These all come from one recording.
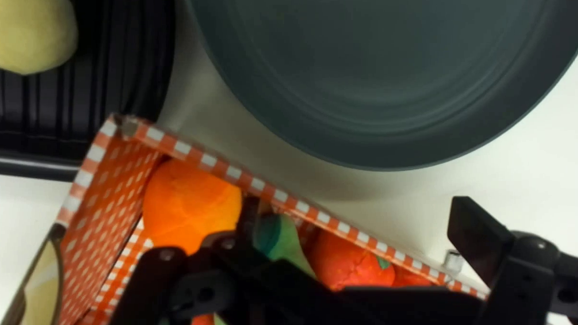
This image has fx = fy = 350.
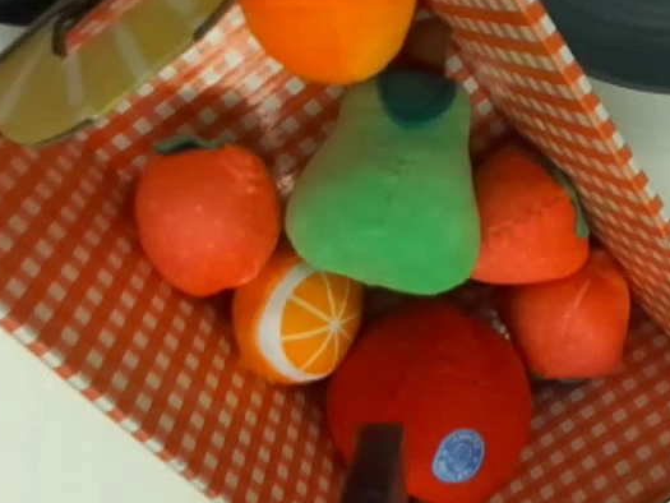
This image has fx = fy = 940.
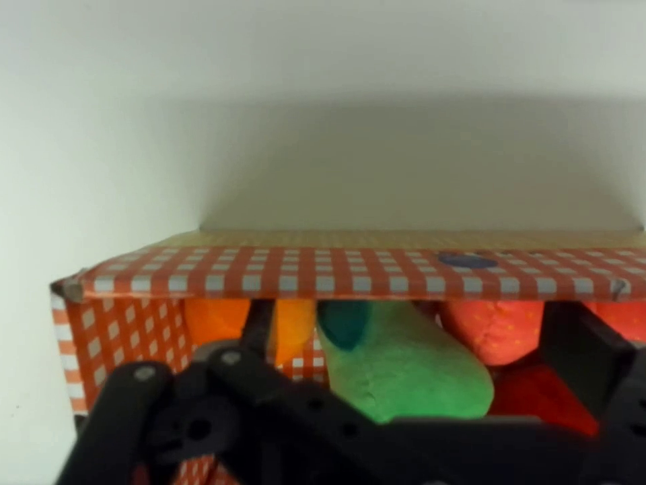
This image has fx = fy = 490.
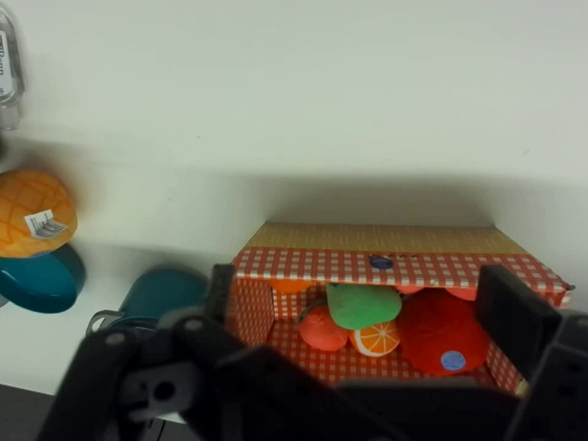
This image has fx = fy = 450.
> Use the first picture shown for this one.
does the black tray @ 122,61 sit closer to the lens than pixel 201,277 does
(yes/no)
no
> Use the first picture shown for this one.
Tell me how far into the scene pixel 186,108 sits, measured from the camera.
216 millimeters
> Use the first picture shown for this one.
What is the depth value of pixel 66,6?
181 millimeters
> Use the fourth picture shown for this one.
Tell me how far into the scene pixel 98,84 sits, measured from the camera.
378 millimeters
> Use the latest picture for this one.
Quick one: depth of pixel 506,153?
384 millimeters
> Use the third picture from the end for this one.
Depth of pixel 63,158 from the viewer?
342 millimeters
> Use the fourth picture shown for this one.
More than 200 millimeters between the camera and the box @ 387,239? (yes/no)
yes
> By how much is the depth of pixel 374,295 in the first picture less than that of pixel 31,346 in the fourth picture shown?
522 millimeters
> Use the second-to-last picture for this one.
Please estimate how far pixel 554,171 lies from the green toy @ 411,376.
120 millimeters
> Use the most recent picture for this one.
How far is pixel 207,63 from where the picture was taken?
359 millimeters
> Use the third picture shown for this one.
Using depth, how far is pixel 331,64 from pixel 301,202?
63 millimeters
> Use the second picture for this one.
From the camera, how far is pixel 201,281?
343 millimeters
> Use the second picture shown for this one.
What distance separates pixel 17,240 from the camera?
301 millimeters
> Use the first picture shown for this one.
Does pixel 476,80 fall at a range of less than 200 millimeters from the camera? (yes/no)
no
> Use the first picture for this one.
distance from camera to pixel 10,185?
211 millimeters
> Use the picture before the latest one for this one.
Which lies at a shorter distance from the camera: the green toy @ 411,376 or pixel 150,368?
pixel 150,368
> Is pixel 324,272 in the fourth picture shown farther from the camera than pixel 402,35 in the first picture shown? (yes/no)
yes
